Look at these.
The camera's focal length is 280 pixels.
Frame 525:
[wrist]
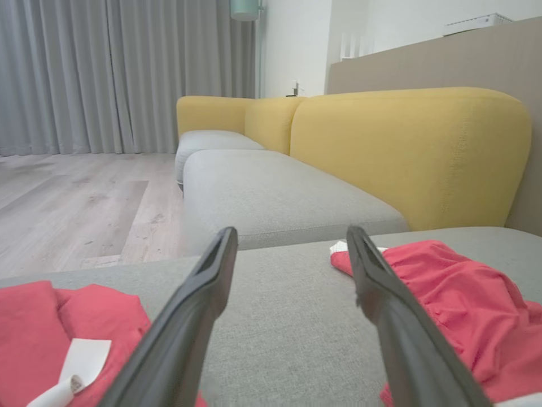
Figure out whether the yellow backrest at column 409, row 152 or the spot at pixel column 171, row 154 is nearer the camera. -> The yellow backrest at column 409, row 152
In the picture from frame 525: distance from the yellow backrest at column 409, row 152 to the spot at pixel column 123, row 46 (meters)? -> 3.4 m
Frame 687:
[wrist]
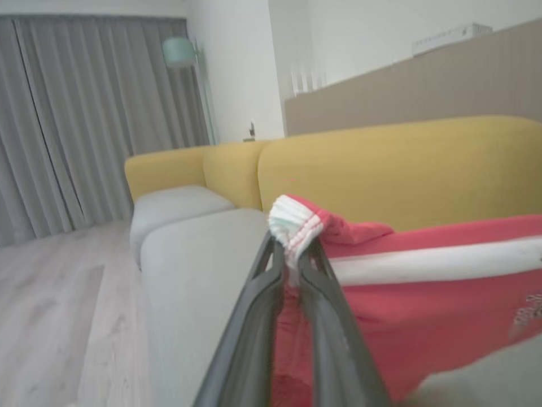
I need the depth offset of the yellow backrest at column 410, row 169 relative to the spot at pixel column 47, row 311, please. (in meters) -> -0.8 m
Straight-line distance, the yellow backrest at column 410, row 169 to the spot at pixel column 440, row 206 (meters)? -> 0.1 m
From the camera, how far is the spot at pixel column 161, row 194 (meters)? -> 2.2 m
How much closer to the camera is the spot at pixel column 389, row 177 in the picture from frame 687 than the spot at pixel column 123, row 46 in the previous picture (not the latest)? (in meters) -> 2.4 m
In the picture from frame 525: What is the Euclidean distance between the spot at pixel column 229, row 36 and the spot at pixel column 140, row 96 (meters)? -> 1.2 m
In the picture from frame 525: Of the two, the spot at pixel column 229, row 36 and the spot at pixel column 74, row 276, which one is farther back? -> The spot at pixel column 229, row 36
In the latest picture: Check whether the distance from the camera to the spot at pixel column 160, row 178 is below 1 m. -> Nope
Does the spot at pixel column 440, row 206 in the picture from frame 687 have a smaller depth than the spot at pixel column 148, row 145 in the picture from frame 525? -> Yep
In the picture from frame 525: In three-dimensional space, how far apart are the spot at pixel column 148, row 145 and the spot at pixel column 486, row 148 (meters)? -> 3.4 m
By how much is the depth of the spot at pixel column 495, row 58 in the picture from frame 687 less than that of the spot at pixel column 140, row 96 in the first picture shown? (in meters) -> 2.6 m
